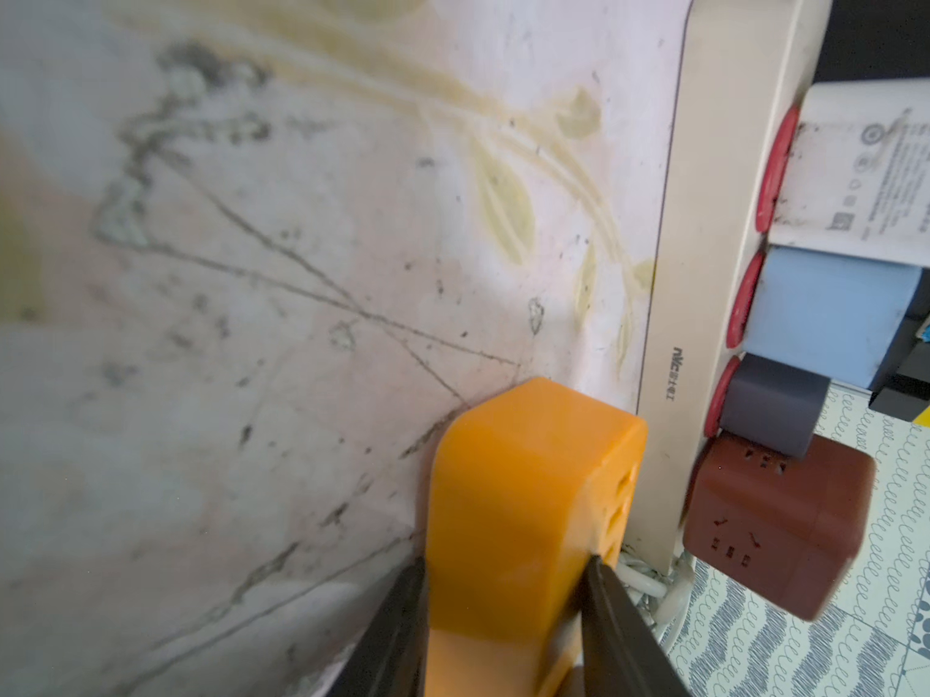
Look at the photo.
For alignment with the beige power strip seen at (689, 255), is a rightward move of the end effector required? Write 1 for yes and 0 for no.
1
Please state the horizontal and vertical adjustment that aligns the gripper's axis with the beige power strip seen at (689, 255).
right by 6.6 centimetres; up by 5.2 centimetres
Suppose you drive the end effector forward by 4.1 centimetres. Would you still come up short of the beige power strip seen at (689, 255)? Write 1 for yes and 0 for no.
1
